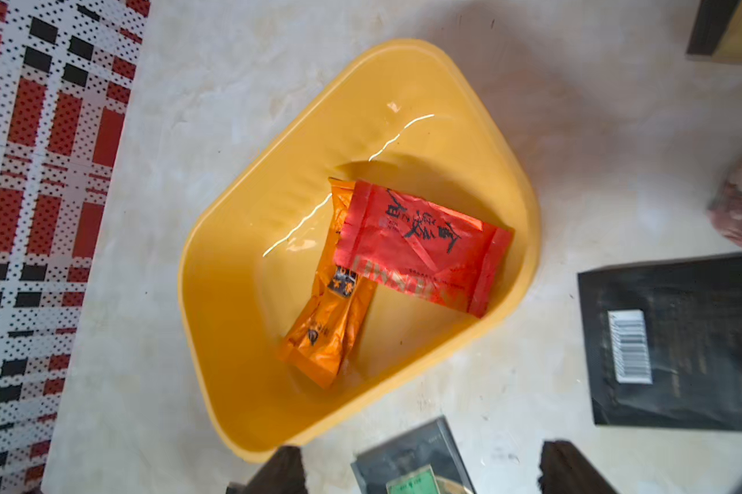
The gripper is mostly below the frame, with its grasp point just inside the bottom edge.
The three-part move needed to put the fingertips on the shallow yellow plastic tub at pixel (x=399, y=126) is 1.5 cm left, 4.1 cm up and 22.2 cm forward.
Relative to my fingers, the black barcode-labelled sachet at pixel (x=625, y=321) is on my right.
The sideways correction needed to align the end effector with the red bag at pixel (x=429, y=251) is 0.6 cm right.
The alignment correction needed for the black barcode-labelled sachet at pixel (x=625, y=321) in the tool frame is 11.2 cm right and 3.7 cm down.
